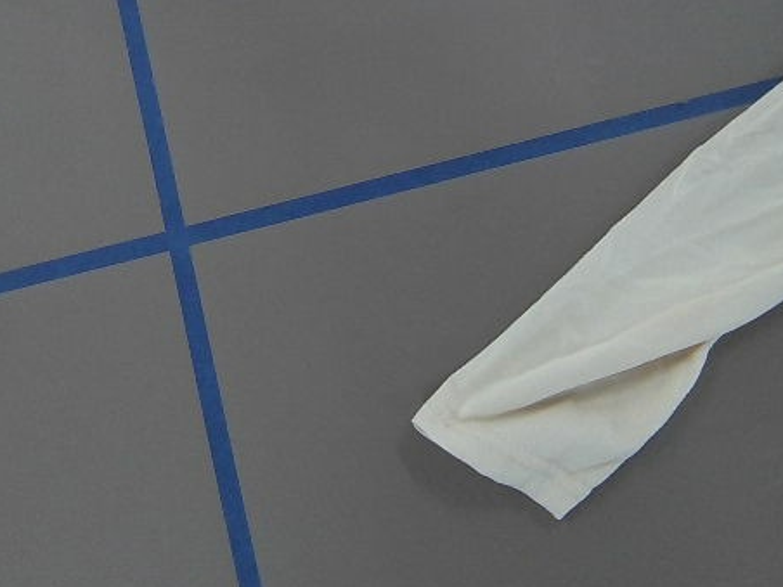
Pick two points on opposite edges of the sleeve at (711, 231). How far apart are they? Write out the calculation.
Actual span ≈ 7.8 cm
Endpoints: (666, 178), (773, 305)
Span in the image = sqrt((773 - 666)^2 + (305 - 178)^2) = 166 px
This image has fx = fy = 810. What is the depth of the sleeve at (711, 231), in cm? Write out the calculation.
Depth = focal length * actual span / span in the image = 810 * 7.8 / 166 = 38.1 cm
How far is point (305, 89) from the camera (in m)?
0.413
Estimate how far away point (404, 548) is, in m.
0.372
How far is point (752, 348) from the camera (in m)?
0.393
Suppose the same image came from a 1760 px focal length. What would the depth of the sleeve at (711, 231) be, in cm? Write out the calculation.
Depth = focal length * actual span / span in the image = 1760 * 7.8 / 166 = 82.7 cm
